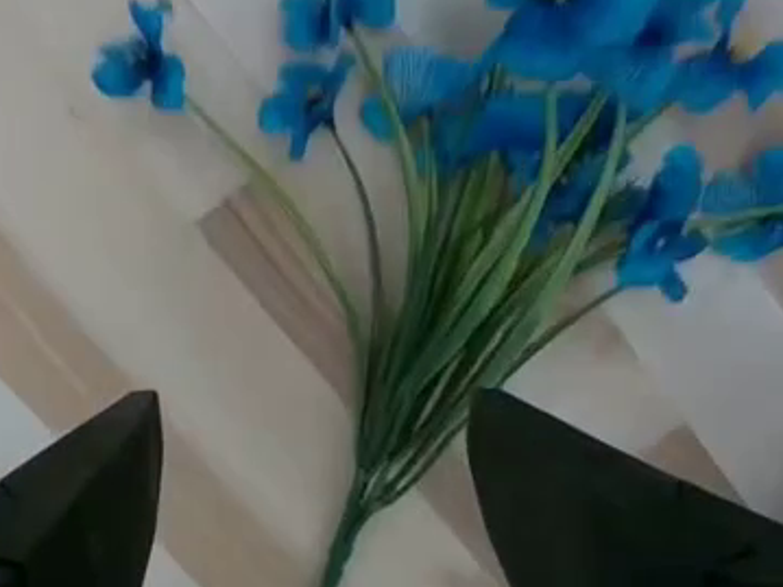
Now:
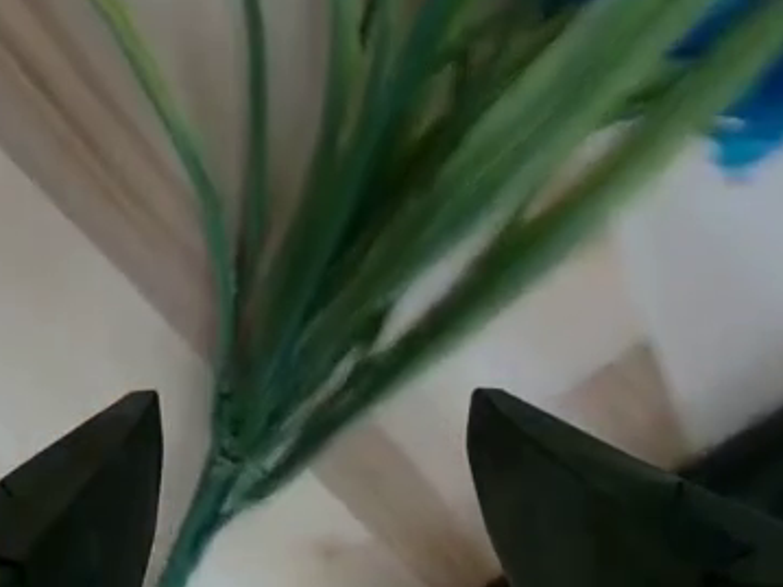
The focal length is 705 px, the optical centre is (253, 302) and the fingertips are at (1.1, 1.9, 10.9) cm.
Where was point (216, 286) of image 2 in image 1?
[358, 367]
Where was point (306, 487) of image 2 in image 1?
[425, 514]
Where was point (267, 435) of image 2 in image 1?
[385, 454]
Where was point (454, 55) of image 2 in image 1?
[457, 241]
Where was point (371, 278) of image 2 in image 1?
[432, 353]
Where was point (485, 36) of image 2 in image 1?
[478, 229]
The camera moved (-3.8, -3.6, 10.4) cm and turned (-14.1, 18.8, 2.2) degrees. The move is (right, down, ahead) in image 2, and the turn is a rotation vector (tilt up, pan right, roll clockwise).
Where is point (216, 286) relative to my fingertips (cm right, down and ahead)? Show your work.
In image 1: (358, 367)
Lens distortion: small
With the camera's turn undone = (358, 367) rotated by (14.1, -18.8, -2.2) degrees = (122, 191)
Shift in y = 191 - 286 = -95 px
Pixels from centre = 191 - 302 = -111 px
Depth = (focal length × move down - pixels from centre × move ahead) / shift = (705 × (-3.6) - (-111) × 10.4) / (-95) = (-2538 - (-1154.4)) / (-95) = -1383.6 / (-95) = 14.6 cm
Right of the camera = (x - centre x) × depth / focal length = (216 - 253) × 14.6 / 705 = -0.8 cm
Down from the camera = (y - centre y) × depth / focal length = (286 - 302) × 14.6 / 705 = -0.3 cm
Offset = (right, down, depth) - fingertips = (-0.8, -0.3, 14.6) - (1.1, 1.9, 10.9) = (-1.9, -2.2, 3.7) cm
Would the fingertips close on that exact spot? no
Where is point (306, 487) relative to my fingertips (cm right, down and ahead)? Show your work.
In image 1: (425, 514)
Lens distortion: small
With the camera's turn undone = (425, 514) rotated by (14.1, -18.8, -2.2) degrees = (191, 328)
Shift in y = 328 - 487 = -159 px
Pixels from centre = 328 - 302 = 26 px
Depth = (focal length × move down - pixels from centre × move ahead) / shift = (705 × (-3.6) - 26 × 10.4) / (-159) = (-2538 - 270.4) / (-159) = -2808.4 / (-159) = 17.7 cm
Right of the camera = (x - centre x) × depth / focal length = (306 - 253) × 17.7 / 705 = 1.3 cm
Down from the camera = (y - centre y) × depth / focal length = (487 - 302) × 17.7 / 705 = 4.6 cm
Offset = (right, down, depth) - fingertips = (1.3, 4.6, 17.7) - (1.1, 1.9, 10.9) = (0.2, 2.7, 6.8) cm
Would the fingertips close on that exact spot? no
